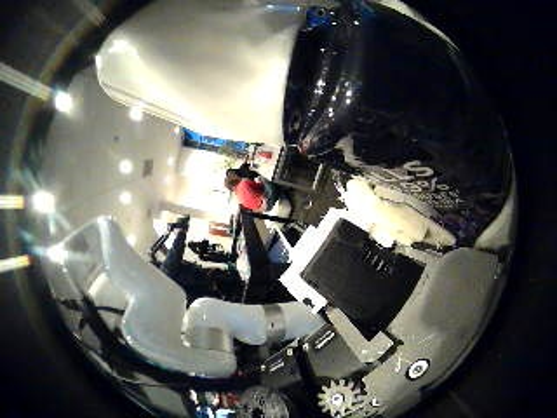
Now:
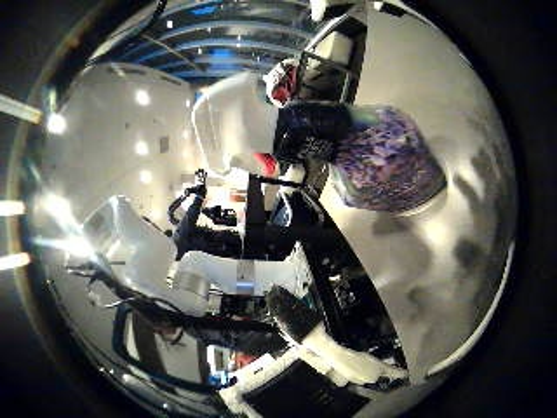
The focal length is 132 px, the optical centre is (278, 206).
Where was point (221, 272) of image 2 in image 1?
[246, 322]
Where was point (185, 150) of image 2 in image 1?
[167, 178]
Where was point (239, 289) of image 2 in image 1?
[269, 339]
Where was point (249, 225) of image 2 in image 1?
[254, 264]
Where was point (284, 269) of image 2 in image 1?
[313, 308]
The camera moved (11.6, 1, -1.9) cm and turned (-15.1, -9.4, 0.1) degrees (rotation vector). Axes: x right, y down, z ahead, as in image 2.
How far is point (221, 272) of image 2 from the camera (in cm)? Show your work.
Match in image 1: (246, 322)
Lens distortion: too large to triangulate
Estimated depth ~ 28.6 cm
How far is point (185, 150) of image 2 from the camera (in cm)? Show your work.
Match in image 1: (167, 178)
Lens distortion: too large to triangulate
Estimated depth ~ 445.3 cm
